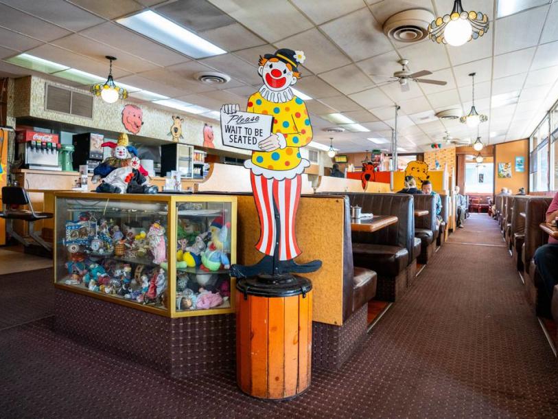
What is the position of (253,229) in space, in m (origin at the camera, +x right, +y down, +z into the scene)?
(-0.15, 0.12, 2.19)

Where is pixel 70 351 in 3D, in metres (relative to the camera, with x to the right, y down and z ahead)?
(-1.28, 0.87, 2.22)

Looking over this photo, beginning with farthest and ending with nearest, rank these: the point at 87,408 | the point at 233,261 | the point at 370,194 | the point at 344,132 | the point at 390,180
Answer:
the point at 344,132, the point at 390,180, the point at 370,194, the point at 233,261, the point at 87,408

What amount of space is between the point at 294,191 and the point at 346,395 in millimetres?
1027

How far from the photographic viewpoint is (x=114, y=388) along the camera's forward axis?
1818 millimetres

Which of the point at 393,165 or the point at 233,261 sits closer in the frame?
the point at 233,261

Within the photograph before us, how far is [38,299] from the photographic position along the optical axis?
10.5ft

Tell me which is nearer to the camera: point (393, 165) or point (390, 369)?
point (390, 369)

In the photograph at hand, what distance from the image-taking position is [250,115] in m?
1.81

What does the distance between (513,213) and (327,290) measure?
4.13 metres

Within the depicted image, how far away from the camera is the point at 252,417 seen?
1.62 m

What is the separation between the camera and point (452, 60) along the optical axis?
5.72 metres

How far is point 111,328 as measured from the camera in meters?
2.22

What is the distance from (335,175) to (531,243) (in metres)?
7.51

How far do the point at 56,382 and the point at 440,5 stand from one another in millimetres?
4778

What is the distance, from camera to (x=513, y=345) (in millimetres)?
2482

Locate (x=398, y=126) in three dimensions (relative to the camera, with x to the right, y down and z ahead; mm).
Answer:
(3399, -2384, 10741)

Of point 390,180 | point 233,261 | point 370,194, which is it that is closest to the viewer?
point 233,261

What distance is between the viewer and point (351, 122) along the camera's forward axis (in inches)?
399

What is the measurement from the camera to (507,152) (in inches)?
594

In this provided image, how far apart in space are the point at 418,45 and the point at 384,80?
1383 mm

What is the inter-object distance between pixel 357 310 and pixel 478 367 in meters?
0.71

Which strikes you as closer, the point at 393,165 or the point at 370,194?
the point at 370,194
